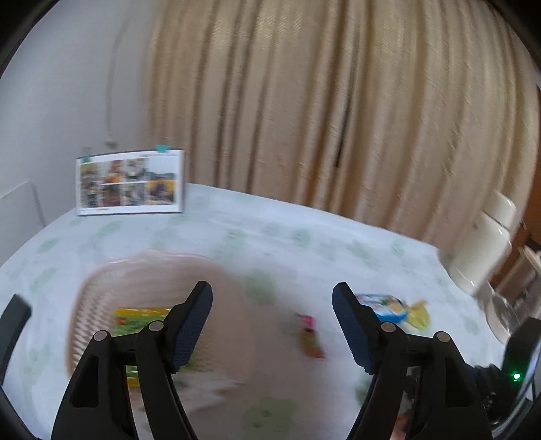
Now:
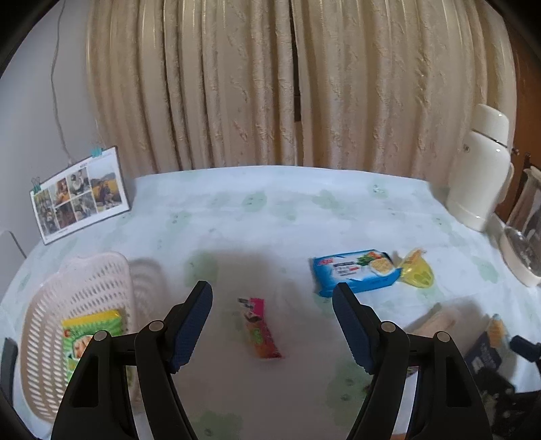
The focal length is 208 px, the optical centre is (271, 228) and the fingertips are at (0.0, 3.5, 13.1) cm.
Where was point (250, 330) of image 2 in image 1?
[304, 337]
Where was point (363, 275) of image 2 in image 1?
[383, 311]
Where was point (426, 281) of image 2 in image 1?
[424, 324]
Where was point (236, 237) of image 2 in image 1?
[289, 265]
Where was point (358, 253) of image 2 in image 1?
[380, 295]
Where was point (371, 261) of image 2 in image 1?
[389, 303]
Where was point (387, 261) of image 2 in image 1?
[399, 305]
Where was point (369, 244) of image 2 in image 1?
[388, 291]
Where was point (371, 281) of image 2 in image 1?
[387, 316]
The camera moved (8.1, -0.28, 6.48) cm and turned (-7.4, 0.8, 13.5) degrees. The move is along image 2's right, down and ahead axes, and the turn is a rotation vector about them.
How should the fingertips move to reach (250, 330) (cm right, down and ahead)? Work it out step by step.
In image 1: (304, 337)
Lens distortion: too large to triangulate
Depth ≈ 16.6 cm
Right of the camera ≈ -1.8 cm
Down from the camera ≈ 8.9 cm
From the fingertips = (right, down, depth) - fingertips = (-1.8, 8.9, 16.6) - (0.0, 3.5, 13.1) = (-1.8, 5.4, 3.5) cm
Would closing now pinch that exact spot? no
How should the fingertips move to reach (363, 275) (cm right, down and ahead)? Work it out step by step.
In image 1: (383, 311)
Lens distortion: too large to triangulate
Depth ≈ 19.4 cm
Right of the camera ≈ 9.5 cm
Down from the camera ≈ 4.8 cm
From the fingertips = (right, down, depth) - fingertips = (9.5, 4.8, 19.4) - (0.0, 3.5, 13.1) = (9.5, 1.3, 6.3) cm
Would closing now pinch that exact spot? no
